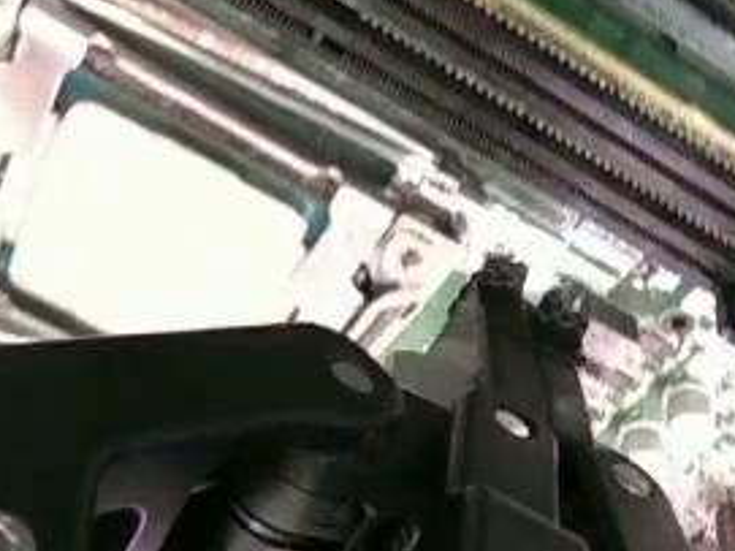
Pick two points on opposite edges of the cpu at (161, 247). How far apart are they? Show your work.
True span ≈ 4.3 cm
Endpoints: (35, 184), (285, 309)
Apparent span = √((285 - 35)² + (309 - 184)²) = 280 px
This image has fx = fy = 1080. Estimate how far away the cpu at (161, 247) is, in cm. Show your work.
Distance from the camera = focal length · true span / apparent span = 1080 · 4.3 / 280 = 16.6 cm
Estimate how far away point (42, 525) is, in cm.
7.6
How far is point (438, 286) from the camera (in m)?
0.169
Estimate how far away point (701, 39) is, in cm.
12.1
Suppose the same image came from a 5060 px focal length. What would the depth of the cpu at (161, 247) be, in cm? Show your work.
Distance from the camera = focal length · true span / apparent span = 5060 · 4.3 / 280 = 77.7 cm
